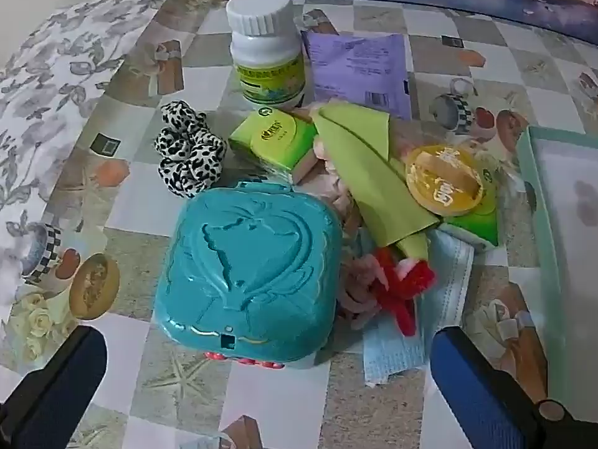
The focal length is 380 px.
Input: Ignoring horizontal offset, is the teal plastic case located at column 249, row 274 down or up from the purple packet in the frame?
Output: down
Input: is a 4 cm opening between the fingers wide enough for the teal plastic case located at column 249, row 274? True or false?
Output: false
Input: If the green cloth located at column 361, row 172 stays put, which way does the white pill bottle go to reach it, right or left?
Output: right
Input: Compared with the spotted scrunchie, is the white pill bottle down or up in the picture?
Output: up
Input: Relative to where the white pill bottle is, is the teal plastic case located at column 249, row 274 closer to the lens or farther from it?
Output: closer
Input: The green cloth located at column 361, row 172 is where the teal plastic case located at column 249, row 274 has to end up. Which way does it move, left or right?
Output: right
